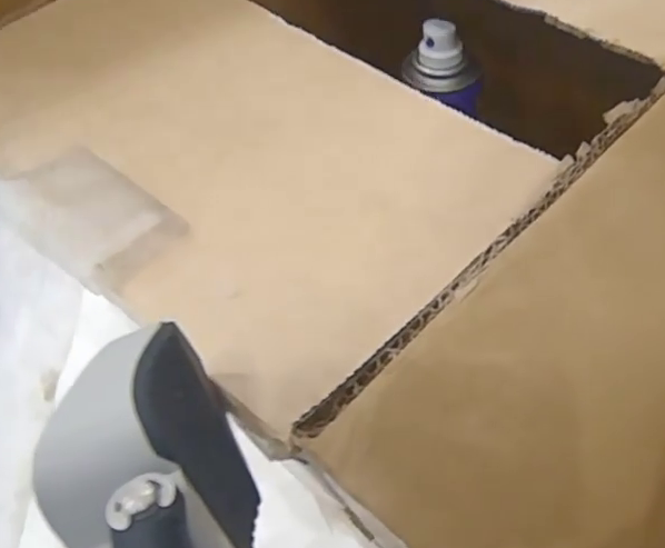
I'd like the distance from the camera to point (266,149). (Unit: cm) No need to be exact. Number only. 18
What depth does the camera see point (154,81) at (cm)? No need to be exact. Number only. 22
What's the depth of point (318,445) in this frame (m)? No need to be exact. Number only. 0.12
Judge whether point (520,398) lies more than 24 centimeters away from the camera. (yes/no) no
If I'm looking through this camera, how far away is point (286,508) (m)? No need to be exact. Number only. 0.27
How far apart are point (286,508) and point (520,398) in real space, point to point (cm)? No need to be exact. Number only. 20
